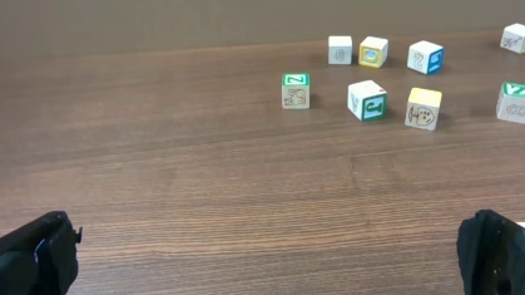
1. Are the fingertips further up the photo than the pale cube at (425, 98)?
No.
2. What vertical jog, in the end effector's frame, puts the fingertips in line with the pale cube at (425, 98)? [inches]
Move 4.6 in down.
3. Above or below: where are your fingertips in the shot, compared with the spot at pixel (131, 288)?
In the shot, the fingertips are above the spot at pixel (131, 288).
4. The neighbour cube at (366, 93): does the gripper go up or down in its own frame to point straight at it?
Go down.
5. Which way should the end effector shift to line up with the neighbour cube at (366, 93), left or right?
Pretty sure it's right.
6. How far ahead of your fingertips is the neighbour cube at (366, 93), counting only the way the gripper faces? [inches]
About 12.3 in.
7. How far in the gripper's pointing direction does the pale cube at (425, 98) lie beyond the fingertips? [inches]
11.6 in ahead.
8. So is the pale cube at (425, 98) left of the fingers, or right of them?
Right, that's it.
